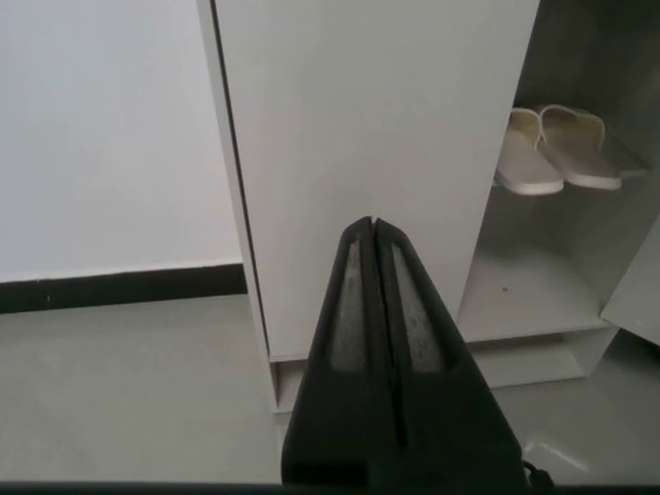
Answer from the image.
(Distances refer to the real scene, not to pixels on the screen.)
The vector from the point at <497, 150> to the point at <607, 103> has a length of 30.3 centimetres.
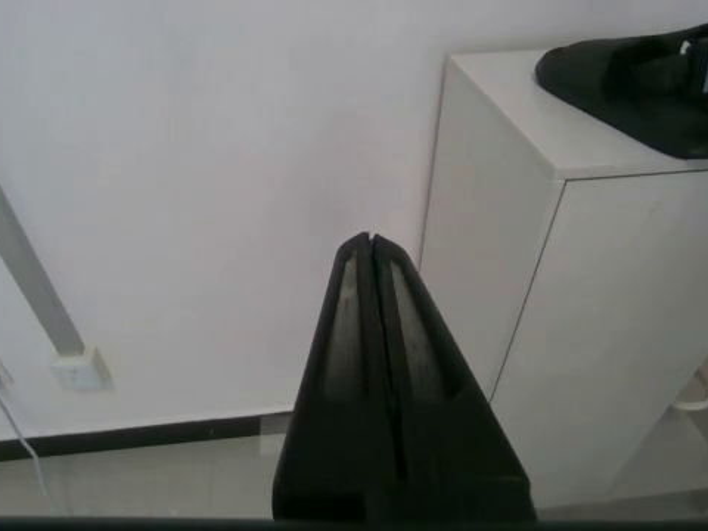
The vector from the point at <646, 139> to the point at <261, 90> has a length of 36.4 centimetres.
